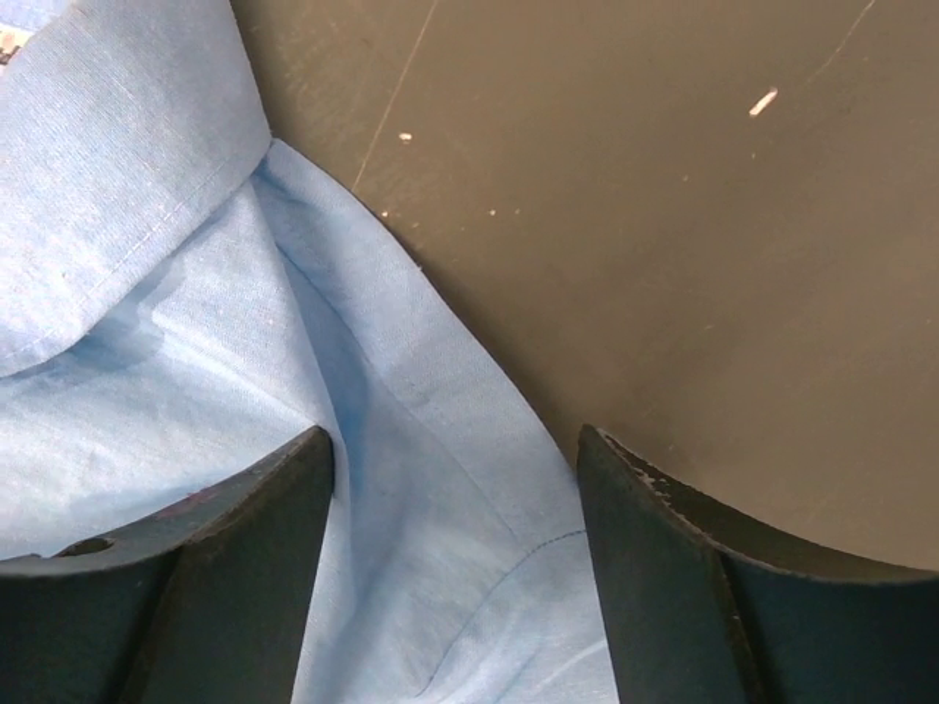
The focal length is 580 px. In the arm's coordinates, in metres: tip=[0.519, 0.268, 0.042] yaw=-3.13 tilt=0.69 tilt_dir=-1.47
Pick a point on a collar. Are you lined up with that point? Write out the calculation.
Collar: at (135, 125)
Where the gripper would land if it went straight down: (458, 422)
Error right in the image ≈ -0.069 m
Error up in the image ≈ 0.075 m
Image right, in the arm's axes = (cos(yaw), sin(yaw)) = (cos(-3.13), sin(-3.13)) = (-1.000, -0.012)
Image up, in the arm's axes = (-sin(yaw), cos(yaw)) = (0.012, -1.000)
Move = error right · image right + error up · image up = -0.069 · (-1.000, -0.012) + 0.075 · (0.012, -1.000) = (0.070, -0.074) m
Goal = tip + move = (0.519, 0.268) + (0.070, -0.074) = (0.589, 0.194) m
Distance to move = √(0.070² + (-0.074)²) = 0.102 m
Lined up (within 0.02 m)? 0.102 ≥ 0.02, so no
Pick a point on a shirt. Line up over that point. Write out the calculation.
Shirt: at (207, 304)
Where the gripper would land if it went straight down: (458, 422)
Error right in the image ≈ -0.065 m
Error up in the image ≈ 0.034 m
Image right, in the arm's axes = (cos(yaw), sin(yaw)) = (cos(-3.13), sin(-3.13)) = (-1.000, -0.012)
Image up, in the arm's axes = (-sin(yaw), cos(yaw)) = (0.012, -1.000)
Move = error right · image right + error up · image up = -0.065 · (-1.000, -0.012) + 0.034 · (0.012, -1.000) = (0.065, -0.033) m
Goal = tip + move = (0.519, 0.268) + (0.065, -0.033) = (0.584, 0.235) m
Distance to move = √(0.065² + (-0.033)²) = 0.073 m
Lined up before moving (within 0.02 m)? 0.073 ≥ 0.02, so no
